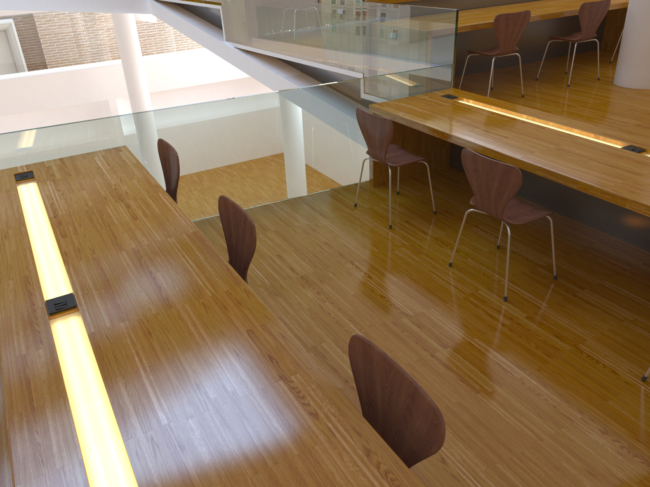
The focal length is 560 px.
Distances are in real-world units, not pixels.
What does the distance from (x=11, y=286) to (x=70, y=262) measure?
212 mm

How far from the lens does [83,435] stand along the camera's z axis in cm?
138

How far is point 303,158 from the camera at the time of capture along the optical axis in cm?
394

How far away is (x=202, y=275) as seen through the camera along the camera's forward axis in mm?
1983

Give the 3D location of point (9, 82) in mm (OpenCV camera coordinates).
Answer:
(-6834, -3496, 12181)

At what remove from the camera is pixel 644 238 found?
10.4ft

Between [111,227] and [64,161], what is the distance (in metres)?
1.03

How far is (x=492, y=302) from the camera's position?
2.80 metres

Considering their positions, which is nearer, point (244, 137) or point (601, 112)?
point (244, 137)

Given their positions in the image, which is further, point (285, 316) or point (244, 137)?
point (244, 137)

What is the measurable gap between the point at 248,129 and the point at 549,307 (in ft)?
6.98

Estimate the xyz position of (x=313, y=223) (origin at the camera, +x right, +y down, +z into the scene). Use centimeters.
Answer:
(-7, -13, 367)

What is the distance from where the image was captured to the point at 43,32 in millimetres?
12342

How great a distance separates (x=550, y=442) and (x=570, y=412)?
0.19 meters

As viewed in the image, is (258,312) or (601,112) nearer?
(258,312)

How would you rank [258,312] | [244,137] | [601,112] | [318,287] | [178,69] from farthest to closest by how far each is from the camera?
1. [178,69]
2. [601,112]
3. [244,137]
4. [318,287]
5. [258,312]

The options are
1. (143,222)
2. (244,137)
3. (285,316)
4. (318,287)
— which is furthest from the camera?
(244,137)

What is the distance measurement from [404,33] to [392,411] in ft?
12.2

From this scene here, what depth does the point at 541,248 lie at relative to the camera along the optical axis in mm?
3252

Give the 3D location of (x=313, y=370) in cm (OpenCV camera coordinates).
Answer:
(-3, 34, 152)

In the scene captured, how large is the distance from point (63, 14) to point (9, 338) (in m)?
12.9

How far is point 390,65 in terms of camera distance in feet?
15.6

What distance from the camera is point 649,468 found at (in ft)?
6.25
